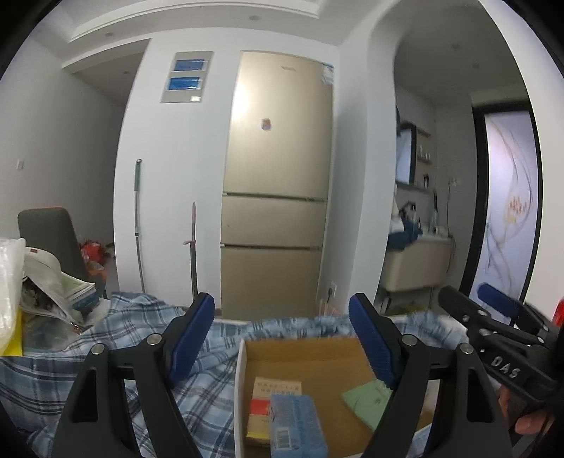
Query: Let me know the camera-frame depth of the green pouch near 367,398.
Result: Around 20.4 centimeters.
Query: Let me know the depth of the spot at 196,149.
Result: Around 136.3 centimeters.
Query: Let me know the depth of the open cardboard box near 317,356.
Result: Around 28.2 centimeters.
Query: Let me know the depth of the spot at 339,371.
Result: Around 26.4 centimeters.
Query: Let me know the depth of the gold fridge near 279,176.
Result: Around 102.0 centimeters.
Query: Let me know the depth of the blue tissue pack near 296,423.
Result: Around 13.4 centimeters.
